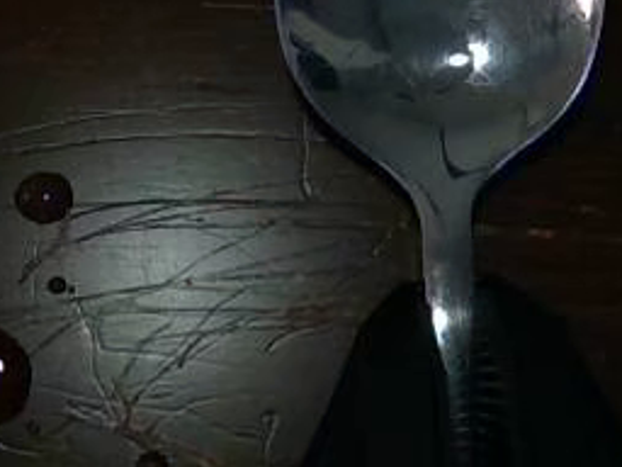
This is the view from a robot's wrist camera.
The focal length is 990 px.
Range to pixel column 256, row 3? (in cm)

13.1

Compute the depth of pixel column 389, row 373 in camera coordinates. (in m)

0.087

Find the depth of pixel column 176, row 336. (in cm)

12.3

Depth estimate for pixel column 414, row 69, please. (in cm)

10.7

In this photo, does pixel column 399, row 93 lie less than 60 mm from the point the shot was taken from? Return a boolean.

False

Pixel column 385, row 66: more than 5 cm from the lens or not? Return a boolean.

True

